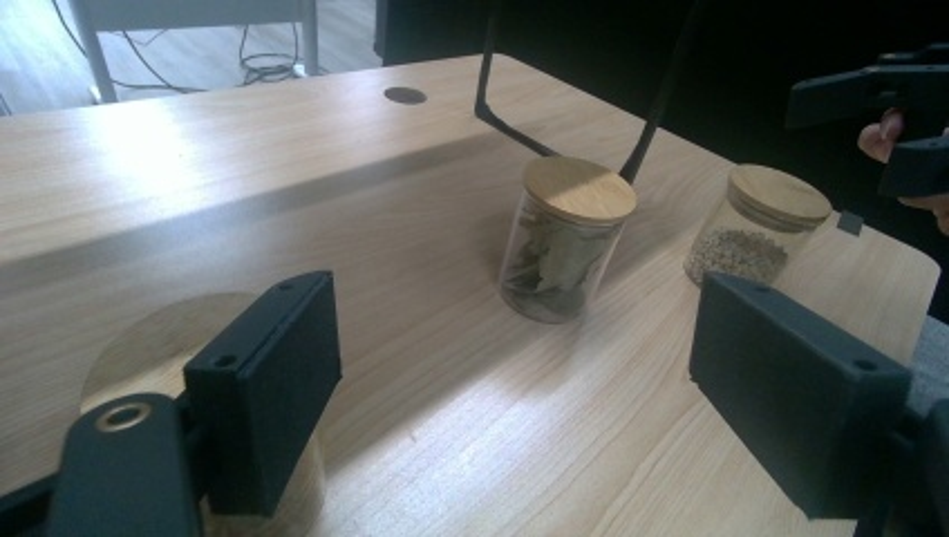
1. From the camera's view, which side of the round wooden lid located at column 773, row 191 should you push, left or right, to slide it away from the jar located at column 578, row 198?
Left.
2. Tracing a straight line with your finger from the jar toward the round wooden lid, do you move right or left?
Right.
